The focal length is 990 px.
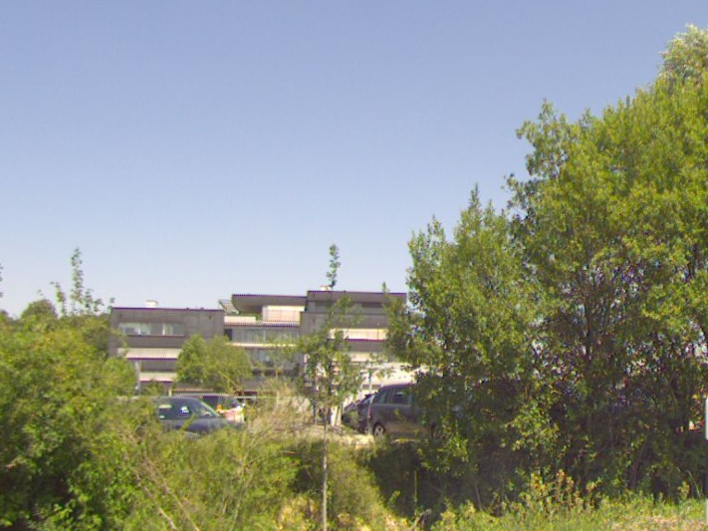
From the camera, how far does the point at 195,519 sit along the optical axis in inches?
605

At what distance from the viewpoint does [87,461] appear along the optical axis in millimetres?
14390

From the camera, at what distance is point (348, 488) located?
17230 mm

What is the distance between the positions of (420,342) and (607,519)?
516cm

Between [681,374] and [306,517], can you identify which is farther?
[681,374]

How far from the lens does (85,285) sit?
3080 centimetres

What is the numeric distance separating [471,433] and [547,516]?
313 cm

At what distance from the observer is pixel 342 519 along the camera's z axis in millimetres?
17263

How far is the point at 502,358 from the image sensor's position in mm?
17168

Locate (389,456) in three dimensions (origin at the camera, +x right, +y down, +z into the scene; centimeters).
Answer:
(74, 365, 1950)

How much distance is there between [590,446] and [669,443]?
2699 millimetres

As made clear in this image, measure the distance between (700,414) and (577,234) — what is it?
5418 millimetres

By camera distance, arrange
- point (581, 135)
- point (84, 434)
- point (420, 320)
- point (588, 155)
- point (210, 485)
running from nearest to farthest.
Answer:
point (84, 434) < point (210, 485) < point (420, 320) < point (588, 155) < point (581, 135)

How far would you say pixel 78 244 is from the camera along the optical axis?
3125 cm

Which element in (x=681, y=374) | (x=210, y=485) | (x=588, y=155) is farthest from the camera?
(x=681, y=374)

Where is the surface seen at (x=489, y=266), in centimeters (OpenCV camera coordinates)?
(252, 2, 1803)

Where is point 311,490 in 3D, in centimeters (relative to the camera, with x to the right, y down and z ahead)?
(-73, 385, 1760)

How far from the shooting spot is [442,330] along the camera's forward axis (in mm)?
17983

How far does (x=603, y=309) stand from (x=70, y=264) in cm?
1810

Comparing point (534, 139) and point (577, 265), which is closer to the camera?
point (577, 265)

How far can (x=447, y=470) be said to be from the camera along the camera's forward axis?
1756cm

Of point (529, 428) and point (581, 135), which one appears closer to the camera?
point (529, 428)

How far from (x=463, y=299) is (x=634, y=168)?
187 inches
